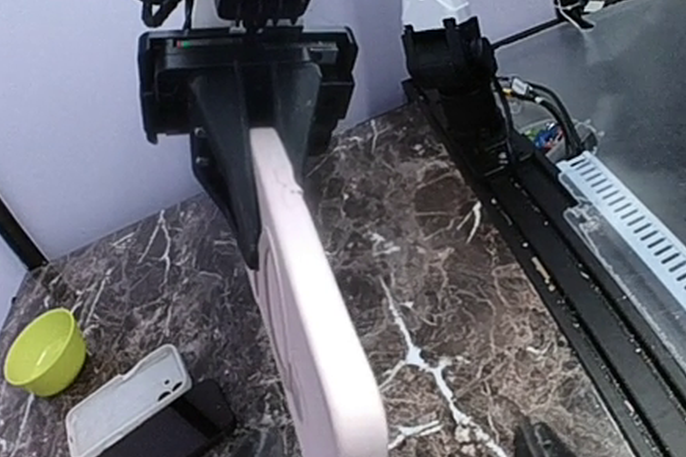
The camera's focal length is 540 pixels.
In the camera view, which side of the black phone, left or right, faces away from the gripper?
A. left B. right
A
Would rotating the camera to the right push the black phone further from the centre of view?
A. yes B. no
A
